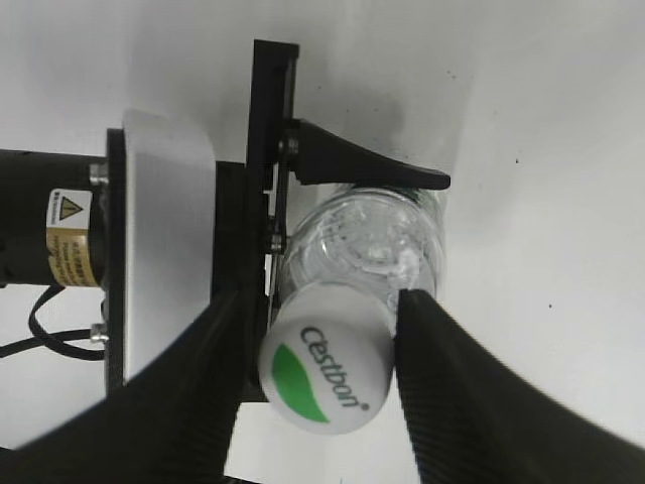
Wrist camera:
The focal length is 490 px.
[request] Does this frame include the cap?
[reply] Yes.
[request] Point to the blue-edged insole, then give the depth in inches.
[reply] This photo doesn't show any blue-edged insole.
